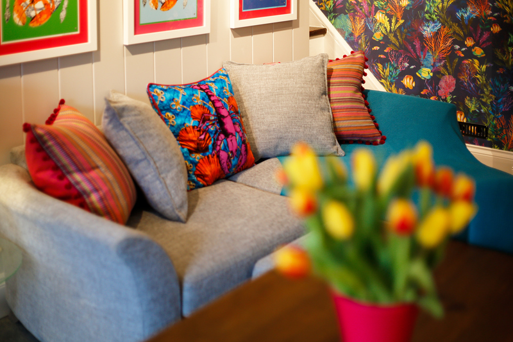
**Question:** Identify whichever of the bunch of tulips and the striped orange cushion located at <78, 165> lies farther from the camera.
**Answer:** striped orange cushion

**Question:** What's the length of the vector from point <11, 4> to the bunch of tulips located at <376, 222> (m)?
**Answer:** 1.45

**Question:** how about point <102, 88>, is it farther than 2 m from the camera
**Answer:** yes

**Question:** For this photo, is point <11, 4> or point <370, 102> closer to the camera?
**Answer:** point <11, 4>

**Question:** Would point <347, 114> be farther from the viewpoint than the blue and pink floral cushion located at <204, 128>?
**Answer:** yes

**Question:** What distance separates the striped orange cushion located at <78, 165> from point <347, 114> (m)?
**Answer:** 1.31

